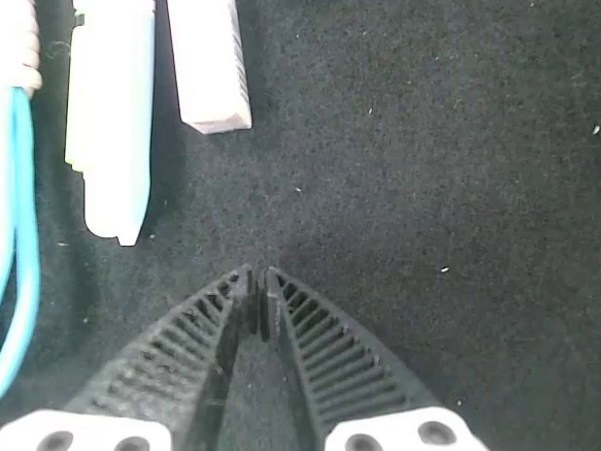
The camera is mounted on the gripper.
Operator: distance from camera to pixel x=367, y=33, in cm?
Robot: around 14.1 cm
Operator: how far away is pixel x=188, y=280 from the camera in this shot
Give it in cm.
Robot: around 14.4 cm
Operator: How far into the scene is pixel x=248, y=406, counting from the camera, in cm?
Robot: around 14.4 cm
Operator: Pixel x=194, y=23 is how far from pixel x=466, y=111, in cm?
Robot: around 8.3 cm
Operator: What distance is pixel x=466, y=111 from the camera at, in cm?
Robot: around 13.9 cm
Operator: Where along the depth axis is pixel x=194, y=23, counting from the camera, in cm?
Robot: around 13.3 cm
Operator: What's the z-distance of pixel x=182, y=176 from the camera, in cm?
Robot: around 14.3 cm
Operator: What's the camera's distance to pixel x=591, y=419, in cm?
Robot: around 13.5 cm
